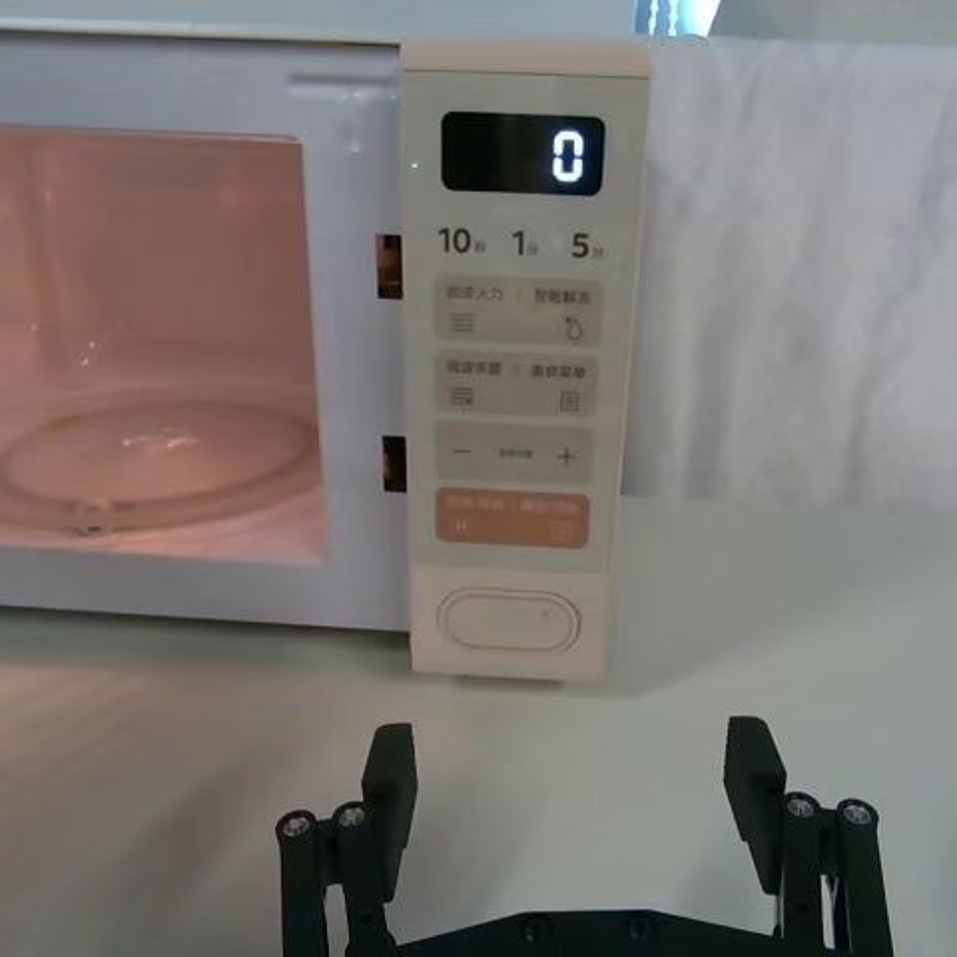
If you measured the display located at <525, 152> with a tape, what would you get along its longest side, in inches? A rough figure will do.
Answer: 2 inches
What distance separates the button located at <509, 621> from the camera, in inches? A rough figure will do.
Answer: 13 inches
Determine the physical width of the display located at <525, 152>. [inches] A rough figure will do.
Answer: 1 inch
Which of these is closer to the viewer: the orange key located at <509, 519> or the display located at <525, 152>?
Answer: The display
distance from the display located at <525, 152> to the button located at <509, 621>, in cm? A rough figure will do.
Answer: 18 centimeters
